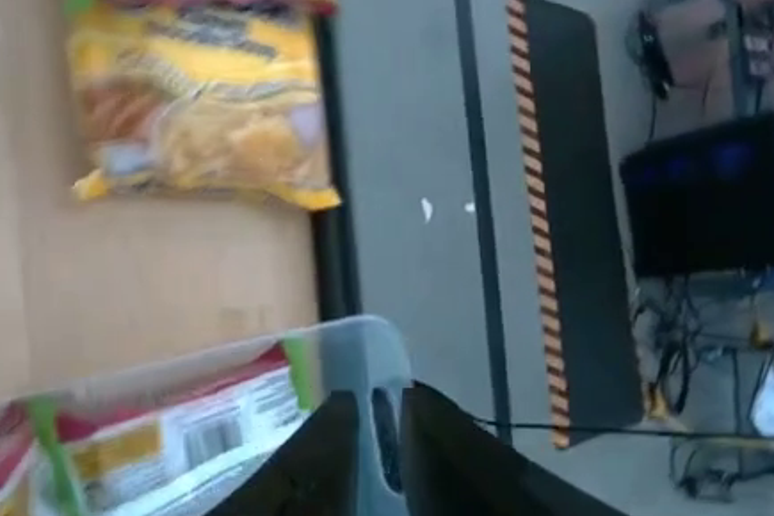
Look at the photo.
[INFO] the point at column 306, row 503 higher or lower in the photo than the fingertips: lower
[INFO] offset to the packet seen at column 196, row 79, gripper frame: left: 0.07 m, up: 0.06 m, forward: 0.20 m
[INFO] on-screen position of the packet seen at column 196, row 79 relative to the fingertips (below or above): above
